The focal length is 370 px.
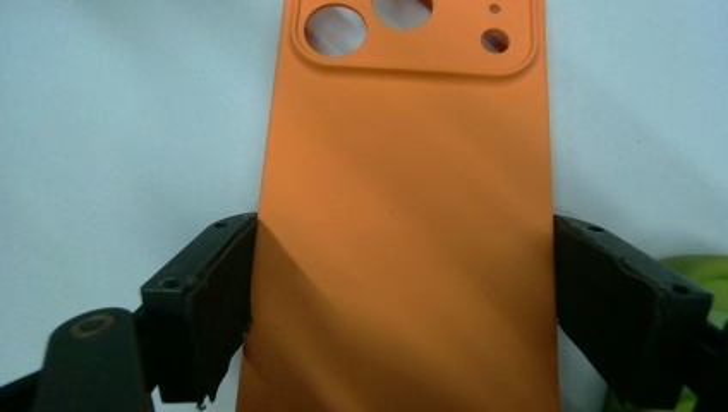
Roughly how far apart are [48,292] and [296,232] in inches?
3.23

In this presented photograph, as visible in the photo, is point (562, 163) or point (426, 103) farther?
point (562, 163)

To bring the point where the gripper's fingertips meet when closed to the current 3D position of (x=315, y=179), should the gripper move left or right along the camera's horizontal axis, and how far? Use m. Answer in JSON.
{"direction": "left", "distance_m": 0.020}

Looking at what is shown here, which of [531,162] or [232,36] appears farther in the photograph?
[232,36]

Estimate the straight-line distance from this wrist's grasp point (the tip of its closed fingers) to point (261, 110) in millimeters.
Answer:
54

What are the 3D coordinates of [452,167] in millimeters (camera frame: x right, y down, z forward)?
(20, -9, 85)

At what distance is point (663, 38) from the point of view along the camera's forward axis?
0.11m

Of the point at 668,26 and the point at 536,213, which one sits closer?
the point at 536,213

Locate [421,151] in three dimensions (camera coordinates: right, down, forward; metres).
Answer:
(0.013, -0.012, 0.085)

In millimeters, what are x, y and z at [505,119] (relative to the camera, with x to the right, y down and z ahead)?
(33, -20, 86)

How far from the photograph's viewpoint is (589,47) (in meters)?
0.12

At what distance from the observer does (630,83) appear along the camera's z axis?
4.41 inches

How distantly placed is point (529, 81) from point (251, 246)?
0.245 ft

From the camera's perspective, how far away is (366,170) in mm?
85

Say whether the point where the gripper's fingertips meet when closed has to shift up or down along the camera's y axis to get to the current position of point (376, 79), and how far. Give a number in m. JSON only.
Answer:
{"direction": "up", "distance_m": 0.037}

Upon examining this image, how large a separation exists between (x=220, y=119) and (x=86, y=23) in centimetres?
5.9

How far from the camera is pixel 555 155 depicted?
4.28 inches

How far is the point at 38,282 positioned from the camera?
10.8 centimetres

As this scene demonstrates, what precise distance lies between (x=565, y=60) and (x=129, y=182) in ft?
0.45

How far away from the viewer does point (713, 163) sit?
0.349 ft

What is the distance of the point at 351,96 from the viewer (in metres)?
0.09

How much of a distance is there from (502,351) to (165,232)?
0.312 feet

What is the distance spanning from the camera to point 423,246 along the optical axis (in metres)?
0.08

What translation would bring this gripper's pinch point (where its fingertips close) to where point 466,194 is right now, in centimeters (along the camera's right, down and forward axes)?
(1.4, -0.9, -2.9)

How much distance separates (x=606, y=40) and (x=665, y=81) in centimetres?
2.1
